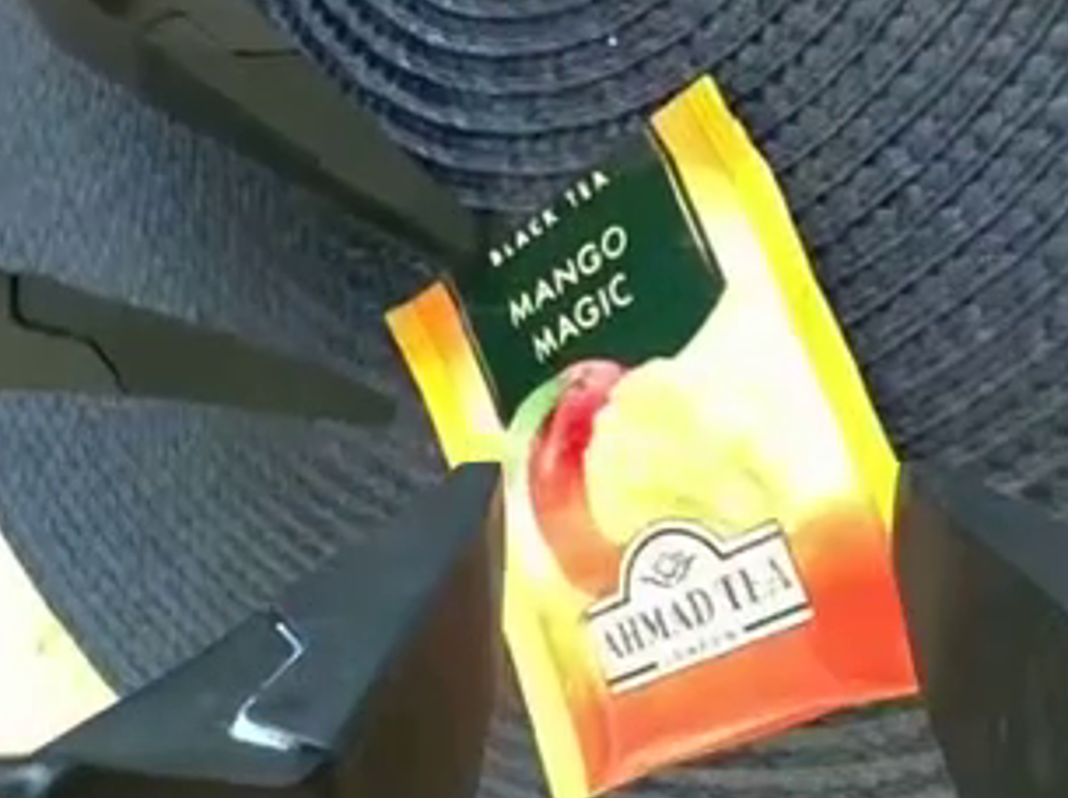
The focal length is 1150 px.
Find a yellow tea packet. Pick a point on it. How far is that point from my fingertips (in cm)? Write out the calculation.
Where the fingertips would meet: pixel (725, 528), depth ≈ 10.9 cm
Yellow tea packet: pixel (632, 365), depth ≈ 15.4 cm
Ahead = object depth - fingertip depth = 15.4 - 10.9 = 4.5 cm
Right of the fingertips ≈ -0.8 cm
Down from the fingertips ≈ -1.4 cm
Distance = √(ahead² + right² + down²) = √(4.5² + (-0.8)² + (-1.4)²) = 4.8 cm
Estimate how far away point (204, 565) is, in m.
0.207
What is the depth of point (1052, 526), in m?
0.091
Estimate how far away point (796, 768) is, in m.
0.146
